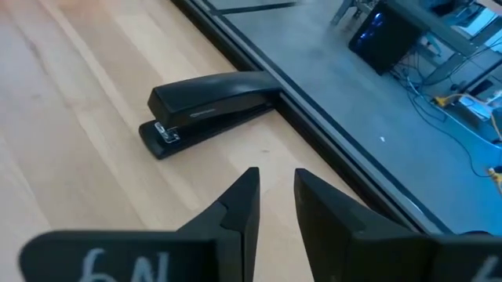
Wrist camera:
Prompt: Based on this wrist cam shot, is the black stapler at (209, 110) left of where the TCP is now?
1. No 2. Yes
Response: 2

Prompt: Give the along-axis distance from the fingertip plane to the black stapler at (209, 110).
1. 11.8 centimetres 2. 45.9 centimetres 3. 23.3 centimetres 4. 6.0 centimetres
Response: 1

